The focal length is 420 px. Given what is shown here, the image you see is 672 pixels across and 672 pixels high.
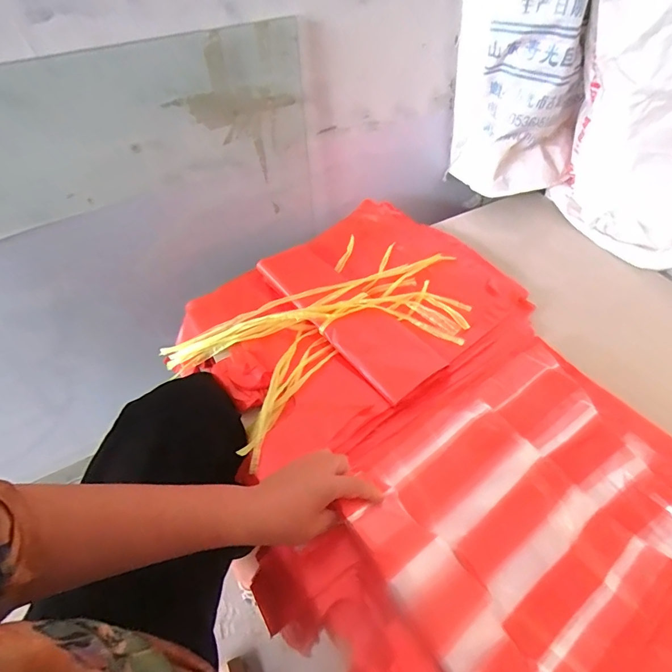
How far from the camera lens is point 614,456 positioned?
1.680ft

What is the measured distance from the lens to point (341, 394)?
2.002ft

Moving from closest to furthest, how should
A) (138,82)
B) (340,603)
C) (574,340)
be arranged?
(340,603), (138,82), (574,340)

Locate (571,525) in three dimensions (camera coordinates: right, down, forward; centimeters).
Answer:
(26.3, 21.1, 47.2)

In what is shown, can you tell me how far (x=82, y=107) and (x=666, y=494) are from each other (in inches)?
34.96

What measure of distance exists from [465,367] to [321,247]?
33.7cm

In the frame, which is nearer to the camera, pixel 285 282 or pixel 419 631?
pixel 419 631

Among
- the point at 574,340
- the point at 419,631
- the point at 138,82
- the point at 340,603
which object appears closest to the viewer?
the point at 419,631

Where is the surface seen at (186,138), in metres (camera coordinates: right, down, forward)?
(-0.216, -0.286, 0.611)

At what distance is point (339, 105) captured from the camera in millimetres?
732

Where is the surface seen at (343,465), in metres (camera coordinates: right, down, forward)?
(0.009, 0.150, 0.488)

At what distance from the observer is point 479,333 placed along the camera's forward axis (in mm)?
673

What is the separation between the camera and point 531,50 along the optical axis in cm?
69.5

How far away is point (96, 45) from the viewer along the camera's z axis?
0.518 metres

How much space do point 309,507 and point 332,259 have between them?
0.467 meters

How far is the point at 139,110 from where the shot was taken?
0.633 meters

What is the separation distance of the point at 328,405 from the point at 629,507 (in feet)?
1.241

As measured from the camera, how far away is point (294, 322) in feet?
2.200

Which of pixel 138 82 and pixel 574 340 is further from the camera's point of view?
pixel 574 340

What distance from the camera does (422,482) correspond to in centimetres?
52.1

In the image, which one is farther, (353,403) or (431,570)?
(353,403)

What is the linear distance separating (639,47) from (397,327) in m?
0.530

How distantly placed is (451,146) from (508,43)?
21.7 centimetres
